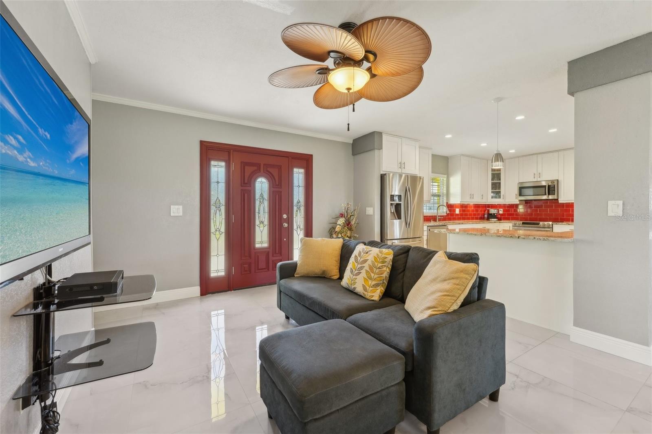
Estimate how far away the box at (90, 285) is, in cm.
140.0
